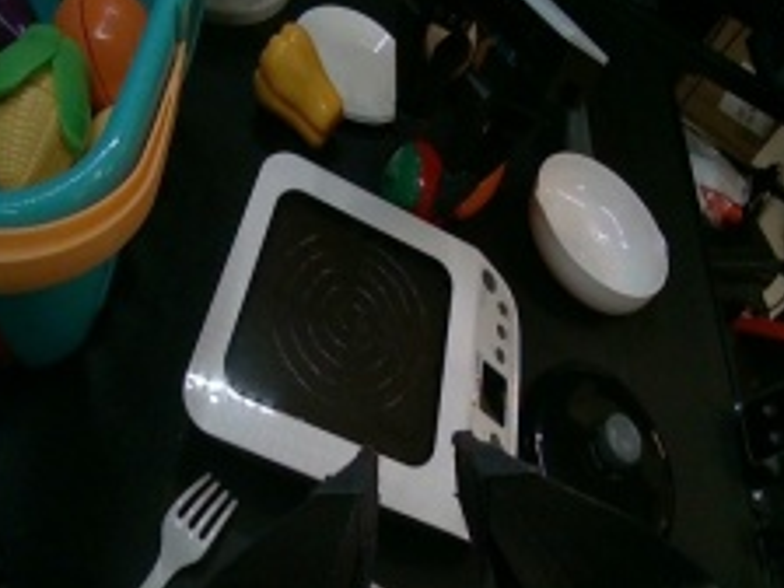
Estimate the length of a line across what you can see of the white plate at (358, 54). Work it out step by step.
Physical size ≈ 9.2 cm
Edge pixels: (336, 9), (389, 119)
Size in the image = √((389 − 336)² + (119 − 9)²) = 122 px
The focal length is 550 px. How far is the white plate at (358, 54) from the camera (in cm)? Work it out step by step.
Depth = focal length × physical size ÷ size in the image = 550 × 9.2 ÷ 122 = 41.5 cm
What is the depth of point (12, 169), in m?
0.26
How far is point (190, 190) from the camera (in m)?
0.34
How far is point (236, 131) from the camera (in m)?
0.37
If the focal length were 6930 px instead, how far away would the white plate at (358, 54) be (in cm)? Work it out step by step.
Depth = focal length × physical size ÷ size in the image = 6930 × 9.2 ÷ 122 = 522.6 cm
